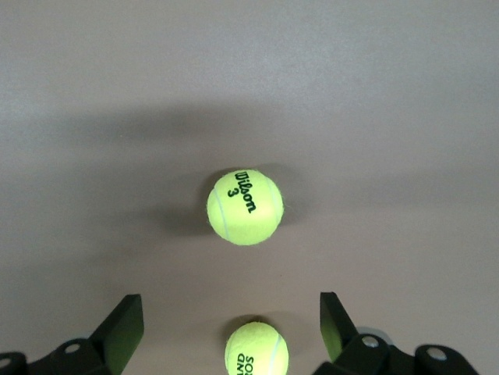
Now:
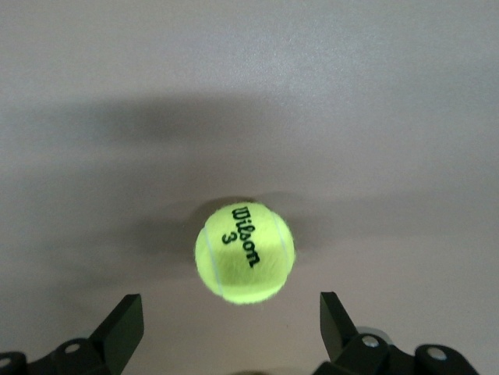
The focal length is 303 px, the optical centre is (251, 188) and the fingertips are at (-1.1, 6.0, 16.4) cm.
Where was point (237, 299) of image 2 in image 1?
[239, 240]
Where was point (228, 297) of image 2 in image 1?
[233, 238]
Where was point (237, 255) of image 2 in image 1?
[239, 204]
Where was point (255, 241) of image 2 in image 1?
[252, 194]
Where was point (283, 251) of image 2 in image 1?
[273, 203]
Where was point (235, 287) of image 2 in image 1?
[237, 229]
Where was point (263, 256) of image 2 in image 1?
[259, 205]
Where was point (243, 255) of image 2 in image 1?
[243, 204]
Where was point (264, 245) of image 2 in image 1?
[259, 197]
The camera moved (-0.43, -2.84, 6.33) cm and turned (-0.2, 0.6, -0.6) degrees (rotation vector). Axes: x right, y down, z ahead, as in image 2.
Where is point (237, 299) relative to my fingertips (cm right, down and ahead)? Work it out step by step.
In image 1: (239, 240)
Lens distortion: small
With the camera's turn undone = (239, 240) rotated by (0.2, -0.6, 0.6) degrees = (235, 239)
Shift in y = 239 − 299 = -60 px
Pixels from centre = 239 − 188 = 51 px
Depth = (focal length × move down − pixels from centre × move ahead) / shift = (303 × (-2.84) − 51 × 6.33) / (-60) = (-860.52 − 322.83) / (-60) = -1183.35 / (-60) = 19.7 cm
Right of the camera = (x − centre x) × depth / focal length = (237 − 251) × 19.7 / 303 = -0.9 cm
Down from the camera = (y − centre y) × depth / focal length = (299 − 188) × 19.7 / 303 = 7.2 cm
Offset = (right, down, depth) − fingertips = (-0.9, 7.2, 19.7) − (-1.1, 6.0, 16.4) = (0.2, 1.2, 3.3) cm
Between the fingers? no
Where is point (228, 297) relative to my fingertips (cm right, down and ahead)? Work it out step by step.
In image 1: (233, 238)
Lens distortion: small
With the camera's turn undone = (233, 238) rotated by (0.2, -0.6, 0.6) degrees = (229, 237)
Shift in y = 237 − 297 = -60 px
Pixels from centre = 237 − 188 = 49 px
Depth = (focal length × move down − pixels from centre × move ahead) / shift = (303 × (-2.84) − 49 × 6.33) / (-60) = (-860.52 − 310.17) / (-60) = -1170.69 / (-60) = 19.5 cm
Right of the camera = (x − centre x) × depth / focal length = (228 − 251) × 19.5 / 303 = -1.5 cm
Down from the camera = (y − centre y) × depth / focal length = (297 − 188) × 19.5 / 303 = 7.0 cm
Offset = (right, down, depth) − fingertips = (-1.5, 7.0, 19.5) − (-1.1, 6.0, 16.4) = (-0.4, 1.0, 3.1) cm
Between the fingers? no
